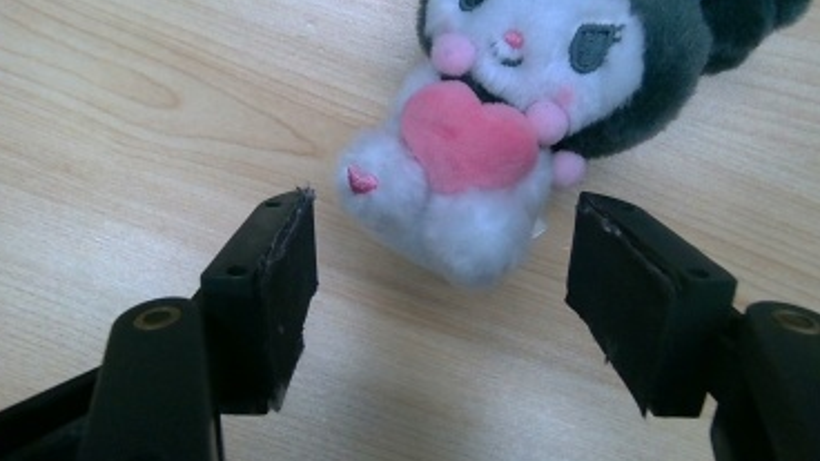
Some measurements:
Considering only the image's vertical axis, to reach the plush toy, which way does the pink heart need to move?
Answer:
Up.
Would the pink heart turn out narrow enough for fingers spreading to 5 cm? (Y/N)
Answer:
Y.
